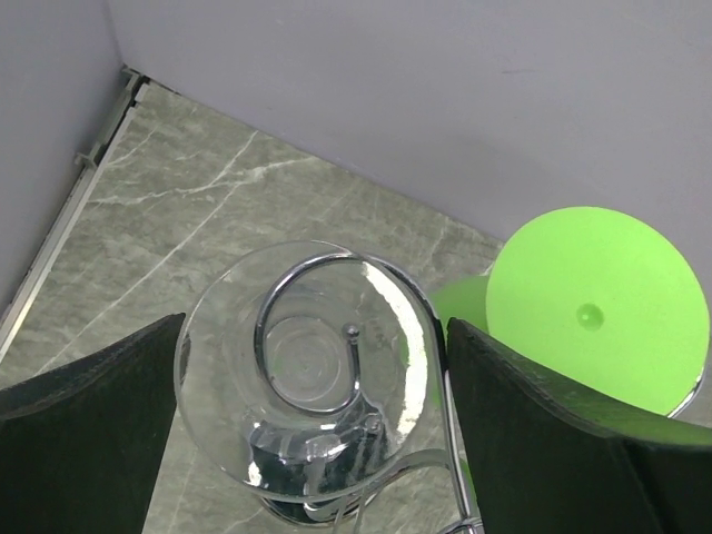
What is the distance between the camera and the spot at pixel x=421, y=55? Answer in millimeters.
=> Roughly 345 mm
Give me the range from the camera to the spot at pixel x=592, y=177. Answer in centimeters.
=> Roughly 40.5 cm
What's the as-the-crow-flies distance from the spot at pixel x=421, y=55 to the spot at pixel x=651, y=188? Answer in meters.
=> Roughly 0.215 m
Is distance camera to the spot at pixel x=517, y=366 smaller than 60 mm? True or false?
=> False
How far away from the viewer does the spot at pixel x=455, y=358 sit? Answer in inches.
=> Roughly 5.5 in
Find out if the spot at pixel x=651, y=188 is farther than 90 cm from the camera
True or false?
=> False
